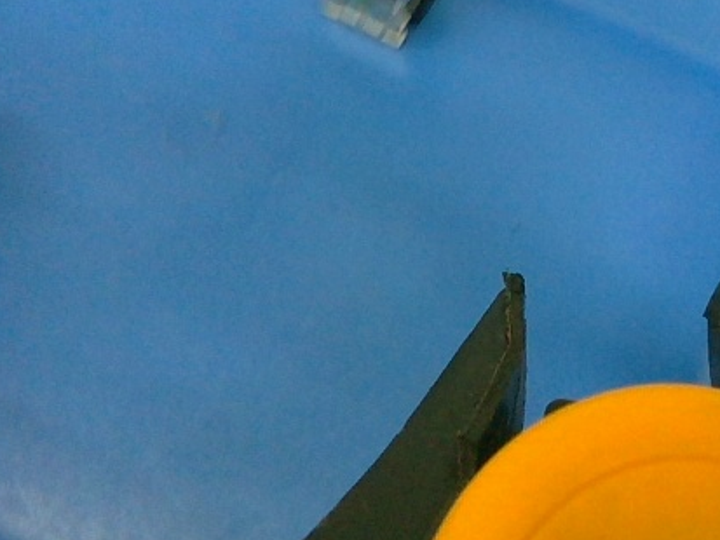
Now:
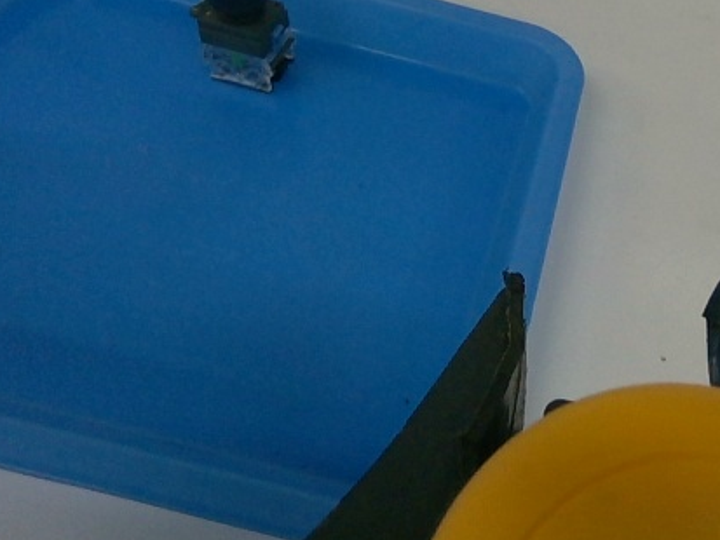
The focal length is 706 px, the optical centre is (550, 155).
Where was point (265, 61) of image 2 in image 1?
[399, 2]
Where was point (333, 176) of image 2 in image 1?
[477, 205]
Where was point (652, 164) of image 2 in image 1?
out of view
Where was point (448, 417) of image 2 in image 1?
on the gripper
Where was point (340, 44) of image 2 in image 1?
out of view
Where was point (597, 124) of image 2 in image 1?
out of view
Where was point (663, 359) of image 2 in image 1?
out of view
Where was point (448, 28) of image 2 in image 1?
out of view
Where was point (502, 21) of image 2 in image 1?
out of view
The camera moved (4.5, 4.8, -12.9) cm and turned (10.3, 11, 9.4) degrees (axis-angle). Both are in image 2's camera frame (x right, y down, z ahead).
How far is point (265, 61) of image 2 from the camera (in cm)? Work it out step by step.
Same point in image 1: (399, 2)
Lens distortion: small
With the camera's turn undone = (399, 2) rotated by (-10.3, -11, -9.4) degrees = (240, 165)
Parallax in y = 165 - 61 = 104 px
Pixels from centre = 165 - 155 = 10 px
Depth = (focal length · move down - pixels from centre · move ahead) / parallax = (706 · 4.8 - 10 · (-12.9)) / 104 = (3388.8 - (-129)) / 104 = 3517.8 / 104 = 33.8 cm
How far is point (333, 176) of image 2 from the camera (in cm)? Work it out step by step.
Same point in image 1: (477, 205)
Lens distortion: small
With the camera's turn undone = (477, 205) rotated by (-10.3, -11, -9.4) degrees = (352, 364)
Parallax in y = 364 - 176 = 188 px
Pixels from centre = 364 - 155 = 209 px
Depth = (focal length · move down - pixels from centre · move ahead) / parallax = (706 · 4.8 - 209 · (-12.9)) / 188 = (3388.8 - (-2696.1)) / 188 = 6084.9 / 188 = 32.4 cm
